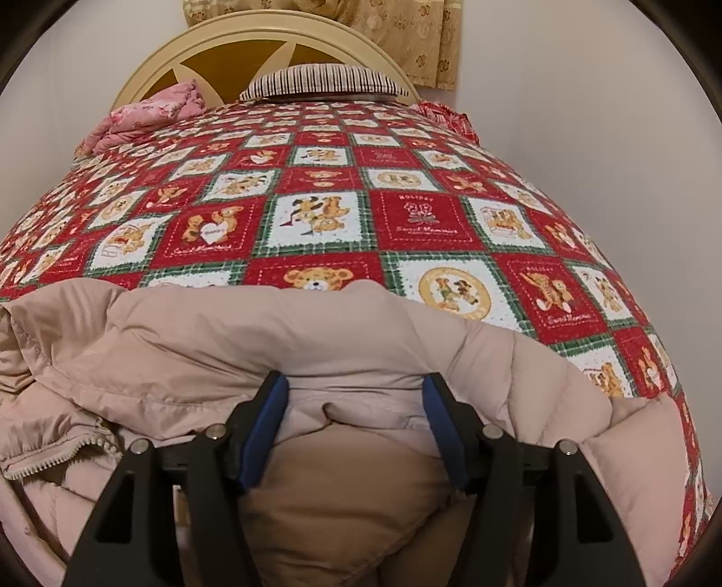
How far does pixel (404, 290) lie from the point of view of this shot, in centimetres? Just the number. 17.2
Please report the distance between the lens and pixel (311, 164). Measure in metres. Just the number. 0.314
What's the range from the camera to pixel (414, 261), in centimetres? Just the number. 19.2
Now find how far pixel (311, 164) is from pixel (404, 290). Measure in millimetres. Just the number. 237
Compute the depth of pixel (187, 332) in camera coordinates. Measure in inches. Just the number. 4.4
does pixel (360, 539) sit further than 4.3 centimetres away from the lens Yes
